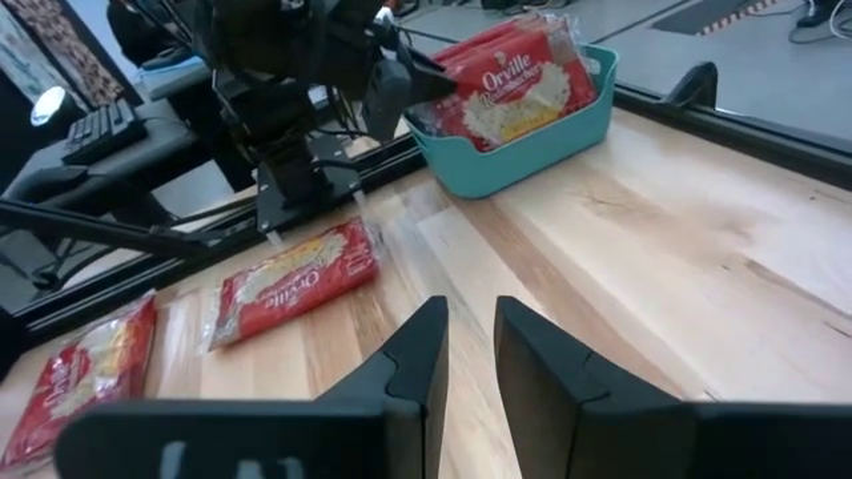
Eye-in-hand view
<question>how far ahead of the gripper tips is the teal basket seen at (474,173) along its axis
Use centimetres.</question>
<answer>30.7 centimetres along the approach axis.</answer>
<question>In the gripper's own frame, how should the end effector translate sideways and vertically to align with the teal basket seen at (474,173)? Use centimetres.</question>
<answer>You'd move 2.8 centimetres right and 2.7 centimetres down.</answer>
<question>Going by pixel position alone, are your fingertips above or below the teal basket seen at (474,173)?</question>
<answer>The fingertips appear below the teal basket seen at (474,173) in the 2D image.</answer>
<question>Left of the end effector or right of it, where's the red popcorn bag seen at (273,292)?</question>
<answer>The red popcorn bag seen at (273,292)? left.</answer>
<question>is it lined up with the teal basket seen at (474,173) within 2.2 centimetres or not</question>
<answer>no</answer>
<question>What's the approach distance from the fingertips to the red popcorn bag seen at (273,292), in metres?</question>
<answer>Still 0.254 metres.</answer>
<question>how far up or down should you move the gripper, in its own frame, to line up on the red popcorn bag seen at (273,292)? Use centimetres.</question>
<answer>Move 12.4 centimetres down.</answer>
